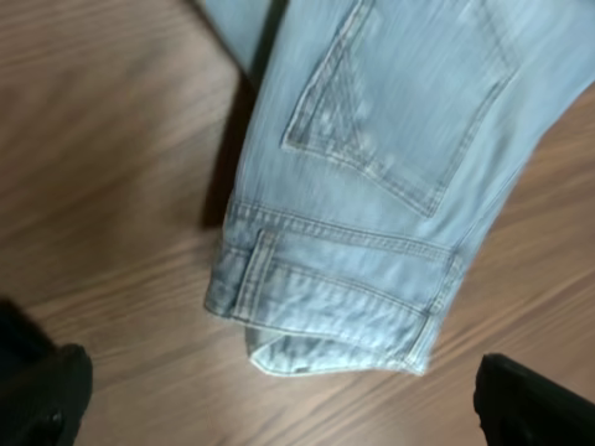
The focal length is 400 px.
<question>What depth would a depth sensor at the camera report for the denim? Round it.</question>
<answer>0.25 metres</answer>
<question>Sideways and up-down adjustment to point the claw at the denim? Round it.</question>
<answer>right: 0.08 metres, up: 0.04 metres</answer>
